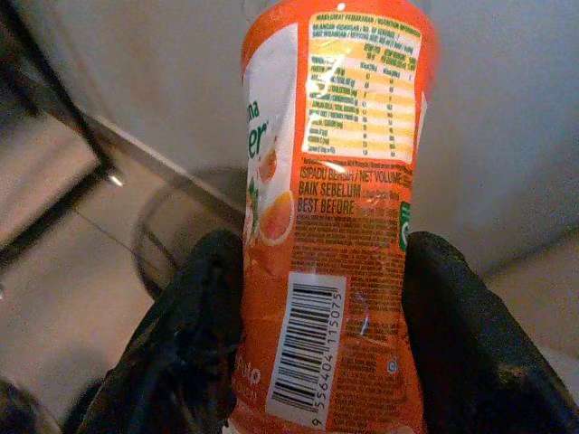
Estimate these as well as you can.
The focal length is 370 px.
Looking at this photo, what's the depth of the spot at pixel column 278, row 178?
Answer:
~7.7 cm
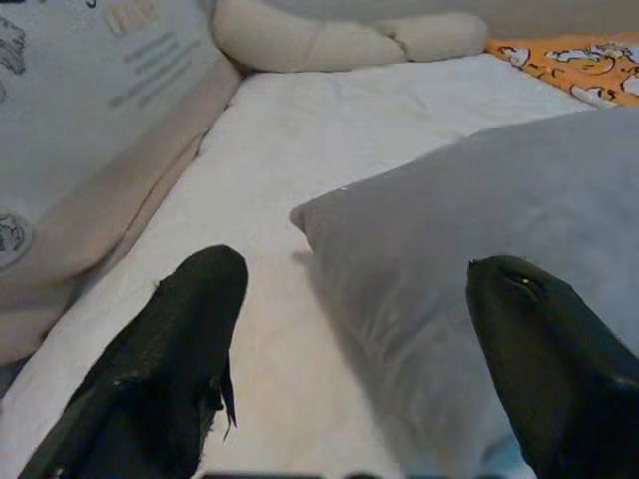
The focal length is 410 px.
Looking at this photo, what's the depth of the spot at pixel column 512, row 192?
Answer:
~25.6 cm
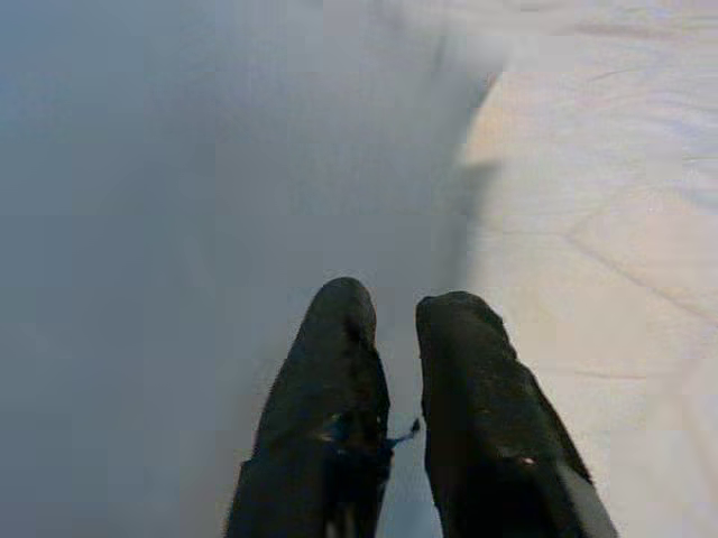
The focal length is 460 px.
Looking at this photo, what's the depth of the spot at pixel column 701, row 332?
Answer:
~22.3 cm
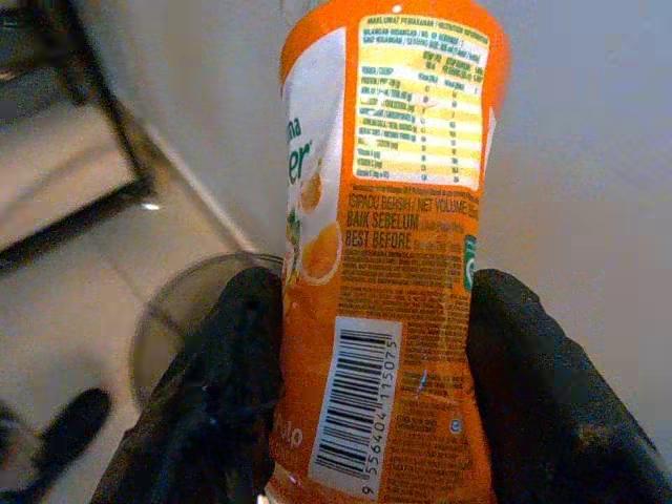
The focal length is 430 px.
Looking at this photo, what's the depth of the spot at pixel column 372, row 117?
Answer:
~7.4 cm
